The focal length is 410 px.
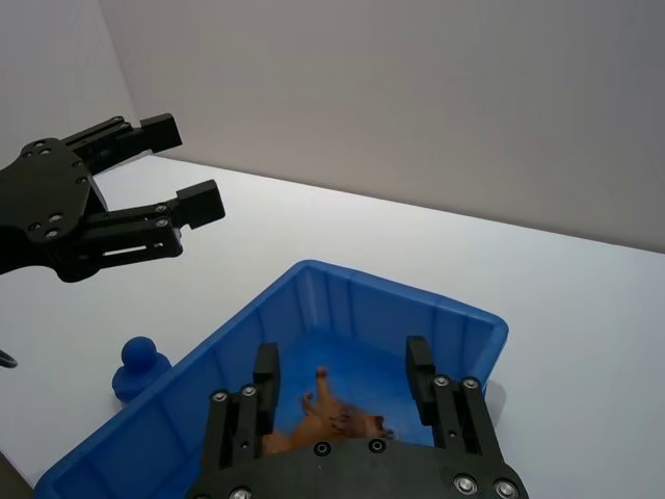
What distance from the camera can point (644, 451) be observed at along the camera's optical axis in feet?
0.88

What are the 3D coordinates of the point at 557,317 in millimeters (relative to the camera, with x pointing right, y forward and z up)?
(208, 373, -62)

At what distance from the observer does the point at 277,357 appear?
0.529 ft

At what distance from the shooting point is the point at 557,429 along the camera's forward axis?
285mm

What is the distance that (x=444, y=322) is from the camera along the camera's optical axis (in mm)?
300

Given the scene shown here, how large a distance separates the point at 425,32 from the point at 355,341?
35.4cm

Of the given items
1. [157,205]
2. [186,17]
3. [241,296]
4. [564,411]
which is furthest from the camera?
[186,17]

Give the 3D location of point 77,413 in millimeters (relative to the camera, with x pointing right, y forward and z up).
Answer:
(-216, 344, -139)

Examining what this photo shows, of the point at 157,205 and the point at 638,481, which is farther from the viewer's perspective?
the point at 638,481

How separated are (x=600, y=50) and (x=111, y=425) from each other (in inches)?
19.81

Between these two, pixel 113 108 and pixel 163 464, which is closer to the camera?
pixel 163 464

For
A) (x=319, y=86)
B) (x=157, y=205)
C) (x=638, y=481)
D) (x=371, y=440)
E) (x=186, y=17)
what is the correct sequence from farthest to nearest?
(x=186, y=17)
(x=319, y=86)
(x=638, y=481)
(x=157, y=205)
(x=371, y=440)

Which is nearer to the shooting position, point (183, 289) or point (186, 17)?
point (183, 289)

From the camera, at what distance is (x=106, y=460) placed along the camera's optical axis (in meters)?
0.23

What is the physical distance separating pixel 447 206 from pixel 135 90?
662 millimetres

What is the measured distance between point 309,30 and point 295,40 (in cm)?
2.6

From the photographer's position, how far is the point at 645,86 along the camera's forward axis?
0.38 meters

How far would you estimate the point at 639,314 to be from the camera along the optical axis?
36.5 centimetres

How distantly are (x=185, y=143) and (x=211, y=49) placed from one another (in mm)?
220

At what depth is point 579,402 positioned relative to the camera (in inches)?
11.82

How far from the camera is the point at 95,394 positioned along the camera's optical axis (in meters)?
0.36

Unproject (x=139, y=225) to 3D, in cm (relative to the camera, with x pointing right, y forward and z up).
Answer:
(-8.2, 17.5, 1.1)

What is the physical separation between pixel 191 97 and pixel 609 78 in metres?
0.63
